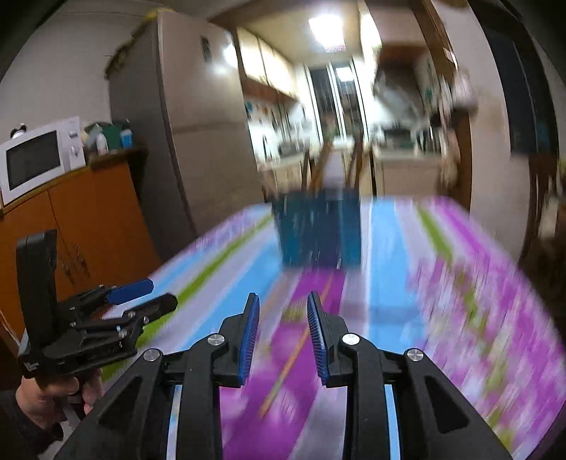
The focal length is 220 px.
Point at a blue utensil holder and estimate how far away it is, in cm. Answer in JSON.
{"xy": [319, 232], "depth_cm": 33.5}
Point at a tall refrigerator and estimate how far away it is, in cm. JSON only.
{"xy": [175, 85], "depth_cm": 65.1}
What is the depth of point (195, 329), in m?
0.282
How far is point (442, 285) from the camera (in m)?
0.254
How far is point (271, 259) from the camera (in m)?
0.437
